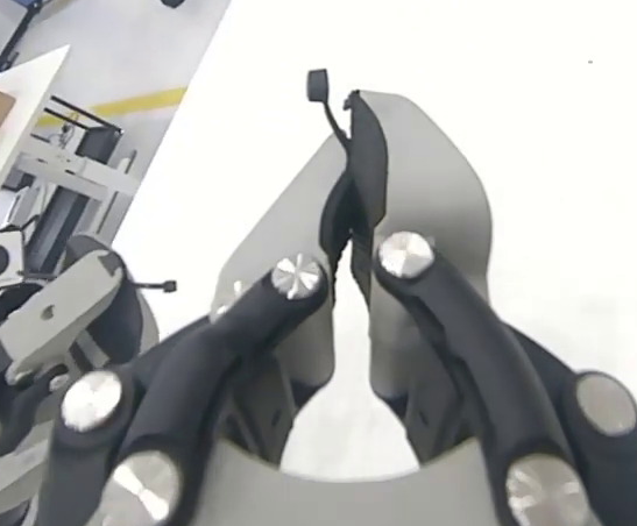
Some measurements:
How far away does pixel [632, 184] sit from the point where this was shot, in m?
0.267 m

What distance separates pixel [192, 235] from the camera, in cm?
57.9 cm

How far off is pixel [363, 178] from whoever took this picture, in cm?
10.9 cm

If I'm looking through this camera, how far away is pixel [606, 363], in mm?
266 mm

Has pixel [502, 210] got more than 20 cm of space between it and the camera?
yes

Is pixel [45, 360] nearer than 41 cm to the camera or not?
yes

